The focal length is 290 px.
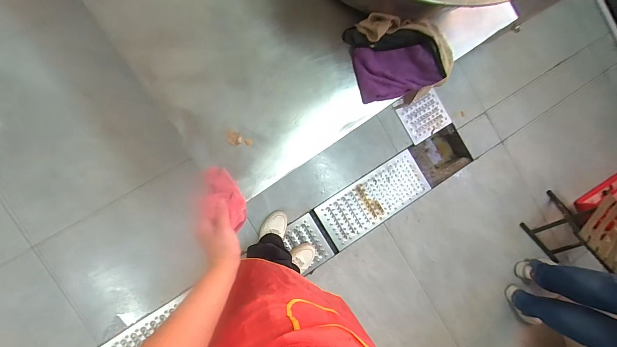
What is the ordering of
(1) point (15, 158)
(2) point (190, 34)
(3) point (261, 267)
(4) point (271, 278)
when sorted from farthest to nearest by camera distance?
1. (1) point (15, 158)
2. (3) point (261, 267)
3. (4) point (271, 278)
4. (2) point (190, 34)

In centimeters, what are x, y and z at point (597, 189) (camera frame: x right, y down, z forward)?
(162.8, 8.8, 162.2)

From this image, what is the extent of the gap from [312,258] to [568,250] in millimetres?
1354

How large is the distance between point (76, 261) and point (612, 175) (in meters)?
2.686

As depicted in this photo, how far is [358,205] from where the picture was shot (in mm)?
1447

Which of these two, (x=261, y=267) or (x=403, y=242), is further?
(x=403, y=242)

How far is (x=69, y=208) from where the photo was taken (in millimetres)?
1221

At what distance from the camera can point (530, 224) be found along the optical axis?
5.237 ft

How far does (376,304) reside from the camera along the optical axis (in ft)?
4.770

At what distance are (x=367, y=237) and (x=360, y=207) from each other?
15.7 cm

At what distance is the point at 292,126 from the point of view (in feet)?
1.963

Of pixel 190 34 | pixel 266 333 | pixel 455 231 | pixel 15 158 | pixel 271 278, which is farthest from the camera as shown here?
pixel 455 231

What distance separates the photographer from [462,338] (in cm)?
152.5

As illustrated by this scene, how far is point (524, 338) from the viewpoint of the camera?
1576mm

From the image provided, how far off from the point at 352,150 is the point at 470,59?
0.895 meters

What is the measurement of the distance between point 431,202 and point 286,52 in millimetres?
1206

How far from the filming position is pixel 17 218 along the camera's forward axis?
1189mm

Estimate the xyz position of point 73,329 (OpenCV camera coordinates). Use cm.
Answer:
(-100.6, 66.9, 123.2)

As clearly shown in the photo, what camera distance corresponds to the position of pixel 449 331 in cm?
151.3

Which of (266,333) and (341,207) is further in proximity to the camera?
(341,207)

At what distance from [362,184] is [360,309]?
625 millimetres

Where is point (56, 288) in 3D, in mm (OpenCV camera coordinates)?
(-1074, 490, 1226)

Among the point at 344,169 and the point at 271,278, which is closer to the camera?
the point at 271,278
